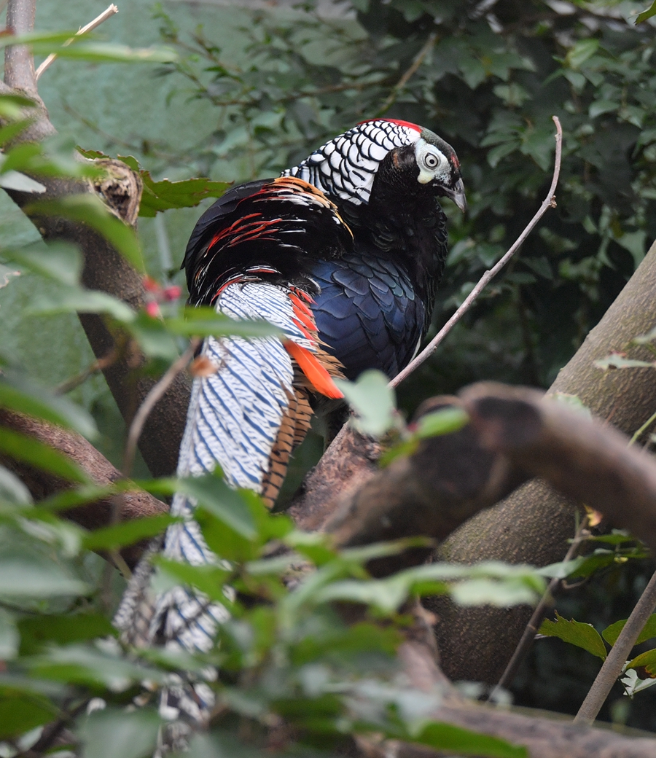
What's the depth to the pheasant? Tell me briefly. Depth: 91.8 cm.
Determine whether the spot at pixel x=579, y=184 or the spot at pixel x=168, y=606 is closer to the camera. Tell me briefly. The spot at pixel x=168, y=606 is closest.
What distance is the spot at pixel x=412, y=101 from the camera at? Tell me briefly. That's 117.6 cm.
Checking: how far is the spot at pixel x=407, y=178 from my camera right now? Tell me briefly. That's 103.0 cm.
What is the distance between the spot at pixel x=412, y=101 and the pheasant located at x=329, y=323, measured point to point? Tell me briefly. Around 34.9 cm.
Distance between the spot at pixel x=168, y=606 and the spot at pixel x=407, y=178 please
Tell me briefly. ~52.7 cm
